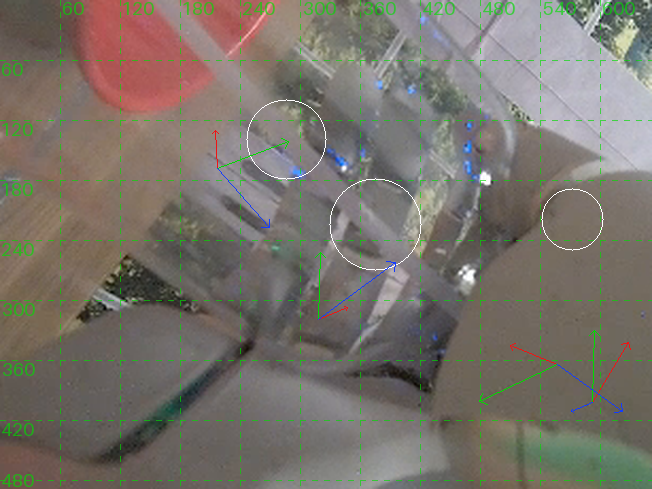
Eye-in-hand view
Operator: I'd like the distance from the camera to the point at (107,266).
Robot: The camera is 56 centimetres from the point at (107,266).
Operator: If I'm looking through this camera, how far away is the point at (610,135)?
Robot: Close to 60 centimetres.
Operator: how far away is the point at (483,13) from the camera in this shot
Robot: I'd estimate 60 centimetres.
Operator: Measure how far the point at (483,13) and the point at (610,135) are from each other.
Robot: roughly 23 centimetres
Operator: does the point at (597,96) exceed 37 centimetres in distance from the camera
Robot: Yes
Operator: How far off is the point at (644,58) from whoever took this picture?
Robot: Approximately 60 centimetres.
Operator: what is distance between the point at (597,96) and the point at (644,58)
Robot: I get 10 centimetres.
